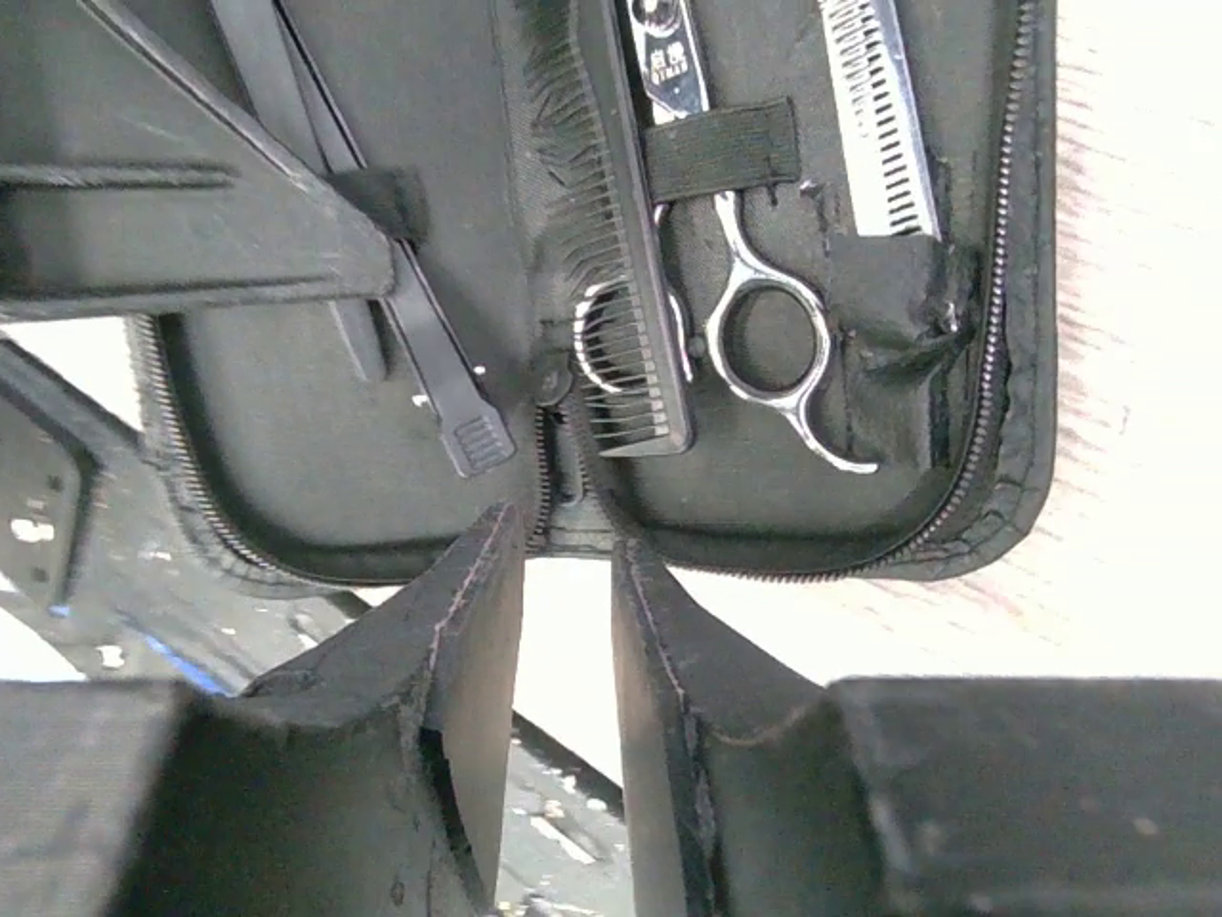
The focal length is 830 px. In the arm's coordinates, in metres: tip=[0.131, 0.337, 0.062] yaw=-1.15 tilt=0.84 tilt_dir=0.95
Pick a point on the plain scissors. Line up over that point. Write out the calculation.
Plain scissors: pixel (657, 46)
Spot straight below the gripper: (641, 510)
Error right in the picture ≈ 0.002 m
Error up in the picture ≈ 0.095 m
Picture right, in the arm's axes = (cos(yaw), sin(yaw)) = (cos(-1.15), sin(-1.15)) = (0.408, -0.913)
Picture up, in the arm's axes = (-sin(yaw), cos(yaw)) = (0.913, 0.408)
Move = error right × picture right + error up × picture up = 0.002 × (0.408, -0.913) + 0.095 × (0.913, 0.408) = (0.088, 0.037) m
Target = tip + move = (0.131, 0.337) + (0.088, 0.037) = (0.219, 0.374) m
Distance to move = √(0.088² + 0.037²) = 0.095 m
Lined up before moving (within 0.02 m)? 0.095 ≥ 0.02, so no
